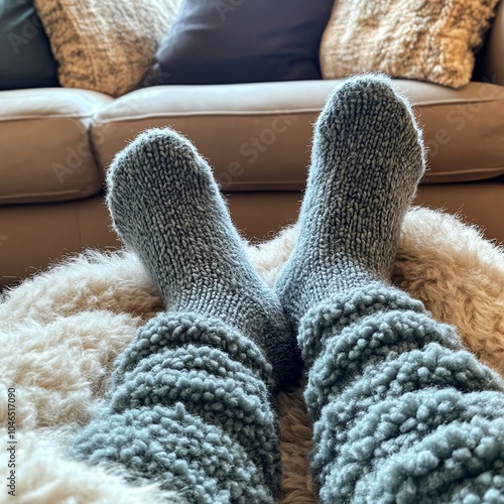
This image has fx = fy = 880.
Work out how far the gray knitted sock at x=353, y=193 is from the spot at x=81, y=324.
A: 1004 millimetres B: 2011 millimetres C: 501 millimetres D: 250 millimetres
D
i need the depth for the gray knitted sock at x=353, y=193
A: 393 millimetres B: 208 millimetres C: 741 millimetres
C
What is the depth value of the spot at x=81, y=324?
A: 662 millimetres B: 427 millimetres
A
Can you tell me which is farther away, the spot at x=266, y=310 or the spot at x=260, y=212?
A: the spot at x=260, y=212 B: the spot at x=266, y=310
A
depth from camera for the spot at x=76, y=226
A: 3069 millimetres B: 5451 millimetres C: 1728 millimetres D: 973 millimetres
D
